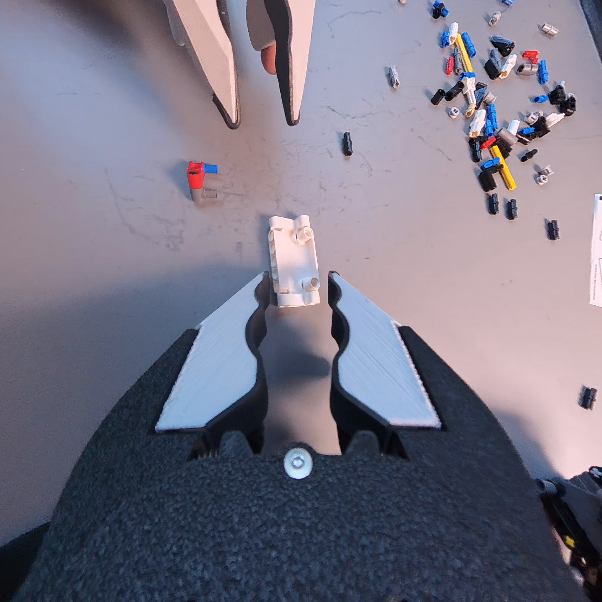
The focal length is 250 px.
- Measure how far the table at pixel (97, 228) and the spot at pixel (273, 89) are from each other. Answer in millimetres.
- about 152 millimetres
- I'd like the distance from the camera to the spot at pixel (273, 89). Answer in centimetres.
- about 18.2 centimetres
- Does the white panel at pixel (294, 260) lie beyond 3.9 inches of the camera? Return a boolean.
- true
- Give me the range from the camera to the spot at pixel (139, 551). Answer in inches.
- about 1.6 inches
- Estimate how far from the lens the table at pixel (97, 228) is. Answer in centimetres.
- about 14.2 centimetres
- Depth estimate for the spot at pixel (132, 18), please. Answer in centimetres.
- about 16.9 centimetres
